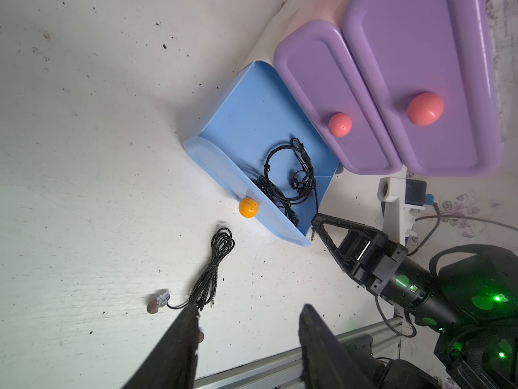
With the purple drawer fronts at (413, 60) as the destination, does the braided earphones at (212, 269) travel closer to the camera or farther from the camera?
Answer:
closer
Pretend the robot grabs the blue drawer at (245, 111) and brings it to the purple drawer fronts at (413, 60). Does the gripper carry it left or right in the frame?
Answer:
right
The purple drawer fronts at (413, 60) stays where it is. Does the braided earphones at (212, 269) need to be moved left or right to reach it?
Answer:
right
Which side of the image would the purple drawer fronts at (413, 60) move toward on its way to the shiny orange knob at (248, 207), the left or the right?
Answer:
left
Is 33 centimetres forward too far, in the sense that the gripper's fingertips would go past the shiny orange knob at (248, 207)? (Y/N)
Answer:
Y
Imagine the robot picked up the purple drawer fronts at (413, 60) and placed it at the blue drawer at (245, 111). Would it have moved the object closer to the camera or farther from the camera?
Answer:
farther
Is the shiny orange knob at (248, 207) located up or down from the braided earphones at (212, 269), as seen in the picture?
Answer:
up
